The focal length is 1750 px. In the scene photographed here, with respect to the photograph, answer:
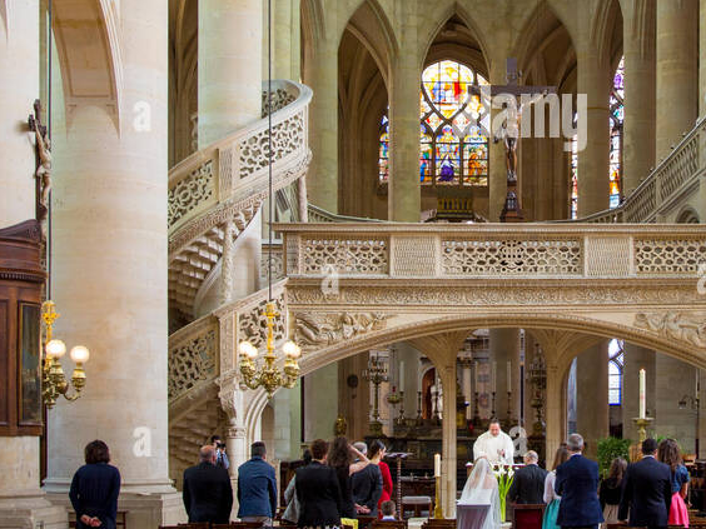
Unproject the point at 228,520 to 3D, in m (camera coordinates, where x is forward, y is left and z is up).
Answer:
(16.23, 1.12, -2.33)

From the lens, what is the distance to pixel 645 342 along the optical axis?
84.7ft

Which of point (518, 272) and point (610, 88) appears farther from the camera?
point (610, 88)

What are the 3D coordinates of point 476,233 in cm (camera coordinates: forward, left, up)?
(2600, -183, 46)

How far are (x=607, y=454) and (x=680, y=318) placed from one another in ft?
21.0

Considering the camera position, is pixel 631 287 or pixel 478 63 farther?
pixel 478 63

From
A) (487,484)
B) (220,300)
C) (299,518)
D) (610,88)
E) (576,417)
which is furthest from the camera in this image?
(610,88)

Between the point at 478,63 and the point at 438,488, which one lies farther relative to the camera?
the point at 478,63

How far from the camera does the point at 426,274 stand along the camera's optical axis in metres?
25.8

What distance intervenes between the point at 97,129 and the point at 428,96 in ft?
129

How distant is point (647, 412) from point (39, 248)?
25672 mm

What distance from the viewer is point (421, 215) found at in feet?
171

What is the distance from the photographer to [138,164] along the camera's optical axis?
59.8 ft

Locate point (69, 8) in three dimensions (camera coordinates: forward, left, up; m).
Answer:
(17.49, 2.79, 2.54)

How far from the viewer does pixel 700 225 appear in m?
25.1

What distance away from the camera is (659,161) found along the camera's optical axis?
3550 cm

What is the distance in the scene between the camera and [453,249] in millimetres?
26107

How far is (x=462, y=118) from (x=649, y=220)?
72.7 feet

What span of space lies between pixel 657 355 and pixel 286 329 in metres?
10.4

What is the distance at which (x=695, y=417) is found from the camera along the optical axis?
3402 cm

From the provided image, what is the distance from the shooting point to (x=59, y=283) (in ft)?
58.2

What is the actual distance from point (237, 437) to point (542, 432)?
18988 mm

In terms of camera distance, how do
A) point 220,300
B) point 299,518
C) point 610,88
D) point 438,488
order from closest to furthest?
1. point 299,518
2. point 220,300
3. point 438,488
4. point 610,88
